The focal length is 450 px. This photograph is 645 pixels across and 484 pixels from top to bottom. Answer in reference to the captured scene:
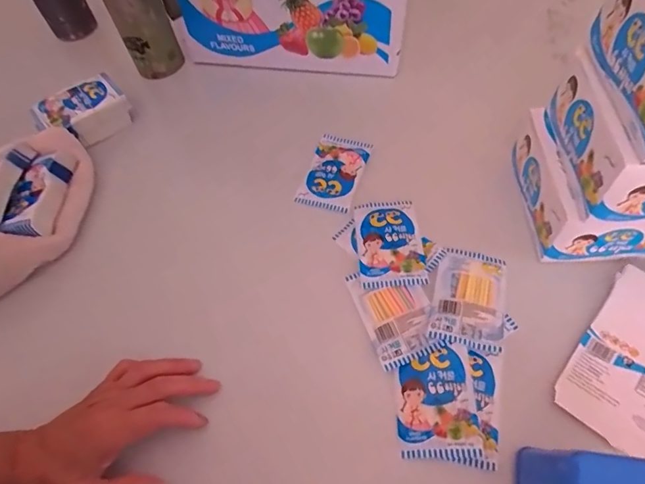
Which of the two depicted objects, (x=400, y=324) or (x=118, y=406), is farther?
(x=400, y=324)

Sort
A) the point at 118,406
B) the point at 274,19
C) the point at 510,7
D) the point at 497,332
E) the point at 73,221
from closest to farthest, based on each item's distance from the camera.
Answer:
the point at 118,406, the point at 497,332, the point at 73,221, the point at 274,19, the point at 510,7

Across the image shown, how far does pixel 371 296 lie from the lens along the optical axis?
0.43 meters

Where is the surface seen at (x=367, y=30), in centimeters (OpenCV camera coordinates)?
(5.5, -25.8, 54.4)

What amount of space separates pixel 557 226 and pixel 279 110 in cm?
43.3

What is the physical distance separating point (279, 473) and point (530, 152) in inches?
14.99

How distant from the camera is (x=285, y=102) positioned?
665 mm

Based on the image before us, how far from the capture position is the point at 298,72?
618 millimetres

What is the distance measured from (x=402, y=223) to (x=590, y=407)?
0.23 metres

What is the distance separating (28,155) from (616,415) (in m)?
0.64

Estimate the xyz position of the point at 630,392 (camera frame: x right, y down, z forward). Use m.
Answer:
(0.254, 0.125, 0.369)

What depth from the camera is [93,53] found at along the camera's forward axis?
0.70 m

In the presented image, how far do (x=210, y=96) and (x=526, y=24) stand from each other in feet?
1.52

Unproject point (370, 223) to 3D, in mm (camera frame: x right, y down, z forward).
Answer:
(50, -19, 468)

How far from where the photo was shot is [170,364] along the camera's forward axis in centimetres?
39.2

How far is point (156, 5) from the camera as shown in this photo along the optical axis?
561mm

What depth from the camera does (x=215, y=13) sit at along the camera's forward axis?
55.6 centimetres

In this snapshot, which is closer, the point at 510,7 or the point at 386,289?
the point at 386,289

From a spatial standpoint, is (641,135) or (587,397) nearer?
(641,135)

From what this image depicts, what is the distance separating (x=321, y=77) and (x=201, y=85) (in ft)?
0.59

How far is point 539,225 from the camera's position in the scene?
432mm

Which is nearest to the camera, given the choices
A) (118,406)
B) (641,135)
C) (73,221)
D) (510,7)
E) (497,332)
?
(641,135)

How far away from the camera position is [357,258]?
1.484 ft
